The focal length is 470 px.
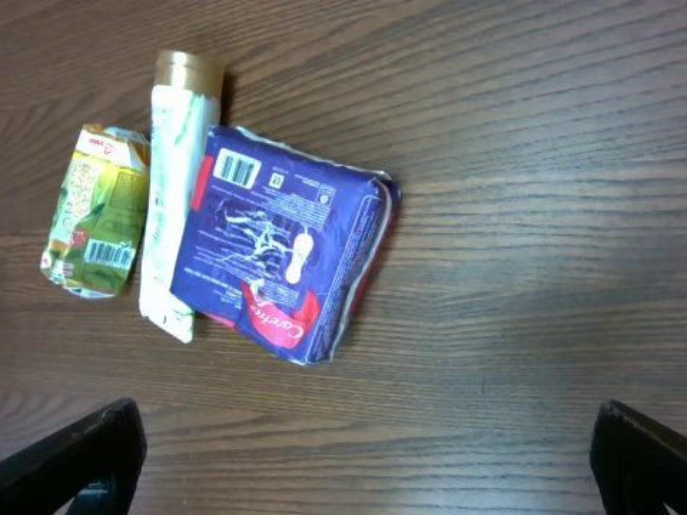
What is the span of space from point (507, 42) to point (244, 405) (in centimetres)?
32.2

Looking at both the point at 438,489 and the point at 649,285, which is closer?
the point at 649,285

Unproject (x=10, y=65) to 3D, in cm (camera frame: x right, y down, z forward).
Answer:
(-33.4, -19.3, 47.7)

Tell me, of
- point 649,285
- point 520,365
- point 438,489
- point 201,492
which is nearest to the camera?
point 649,285

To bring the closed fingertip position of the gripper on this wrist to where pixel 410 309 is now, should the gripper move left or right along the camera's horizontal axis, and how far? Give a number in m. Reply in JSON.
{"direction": "right", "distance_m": 0.041}

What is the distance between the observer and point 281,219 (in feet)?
0.95

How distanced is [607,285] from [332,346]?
0.564 ft

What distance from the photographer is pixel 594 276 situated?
266 mm

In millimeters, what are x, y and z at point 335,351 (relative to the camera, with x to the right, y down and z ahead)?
(-5, 68, 336)

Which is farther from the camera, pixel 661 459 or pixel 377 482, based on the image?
pixel 377 482

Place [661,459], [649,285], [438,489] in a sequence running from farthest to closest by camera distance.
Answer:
[438,489], [649,285], [661,459]

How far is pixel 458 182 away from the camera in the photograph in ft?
0.97

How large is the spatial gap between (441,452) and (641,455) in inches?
9.89

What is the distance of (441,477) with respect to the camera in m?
0.31

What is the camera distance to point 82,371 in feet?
1.47

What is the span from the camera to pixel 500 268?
0.944 feet

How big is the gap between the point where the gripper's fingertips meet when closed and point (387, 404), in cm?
23.8

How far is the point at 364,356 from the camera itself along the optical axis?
1.075ft

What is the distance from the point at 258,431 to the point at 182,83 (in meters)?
0.27

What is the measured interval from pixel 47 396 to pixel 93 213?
220mm

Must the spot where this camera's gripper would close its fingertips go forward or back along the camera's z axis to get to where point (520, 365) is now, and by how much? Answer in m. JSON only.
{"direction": "forward", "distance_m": 0.190}

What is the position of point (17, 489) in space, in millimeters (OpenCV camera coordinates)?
(-44, 32, 65)

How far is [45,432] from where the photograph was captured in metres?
0.47

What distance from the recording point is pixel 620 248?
26.0 cm

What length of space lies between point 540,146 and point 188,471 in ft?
1.23

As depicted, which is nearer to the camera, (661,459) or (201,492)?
(661,459)

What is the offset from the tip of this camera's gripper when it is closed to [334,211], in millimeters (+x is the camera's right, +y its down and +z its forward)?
(-9, -62, 182)
